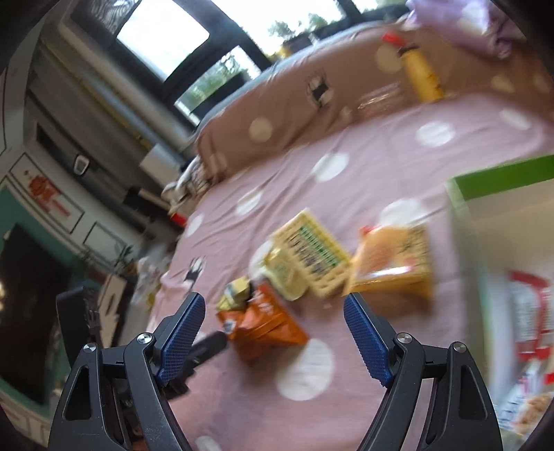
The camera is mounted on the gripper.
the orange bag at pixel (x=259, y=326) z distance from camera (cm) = 21
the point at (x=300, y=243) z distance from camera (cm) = 24
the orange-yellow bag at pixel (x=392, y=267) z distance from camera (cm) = 17
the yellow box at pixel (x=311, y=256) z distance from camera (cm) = 23
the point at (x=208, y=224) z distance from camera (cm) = 52
